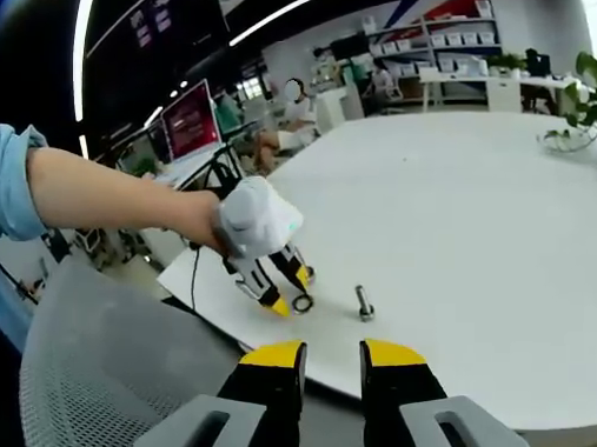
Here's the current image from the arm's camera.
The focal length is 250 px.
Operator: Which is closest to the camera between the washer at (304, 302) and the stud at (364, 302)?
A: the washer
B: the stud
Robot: B
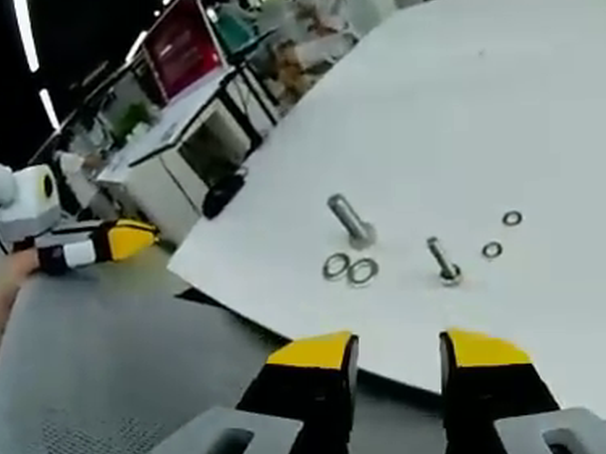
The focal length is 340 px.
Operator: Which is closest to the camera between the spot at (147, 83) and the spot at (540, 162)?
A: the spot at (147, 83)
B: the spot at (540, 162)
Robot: B
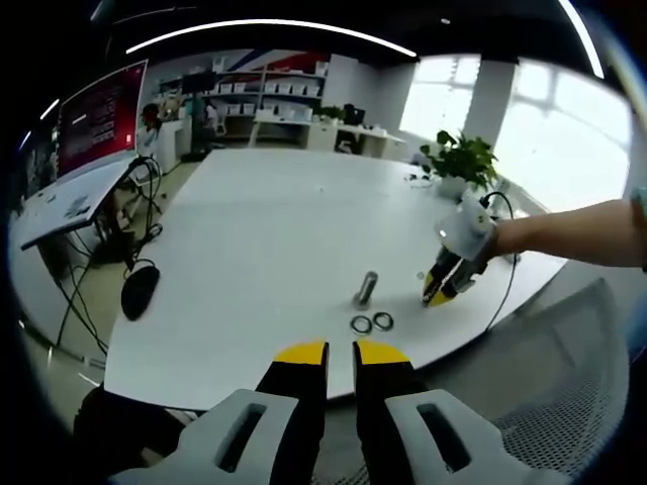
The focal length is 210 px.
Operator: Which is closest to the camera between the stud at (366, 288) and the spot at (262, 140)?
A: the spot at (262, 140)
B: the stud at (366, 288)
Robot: B
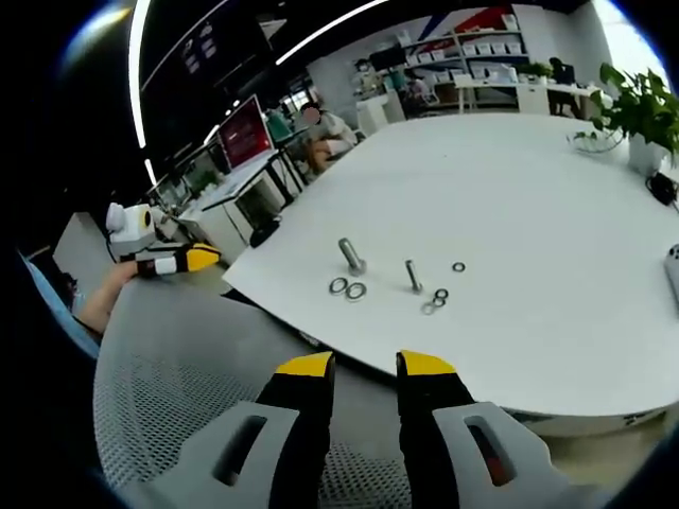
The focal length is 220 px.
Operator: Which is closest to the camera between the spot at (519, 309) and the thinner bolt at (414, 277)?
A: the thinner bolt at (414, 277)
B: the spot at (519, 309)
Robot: B
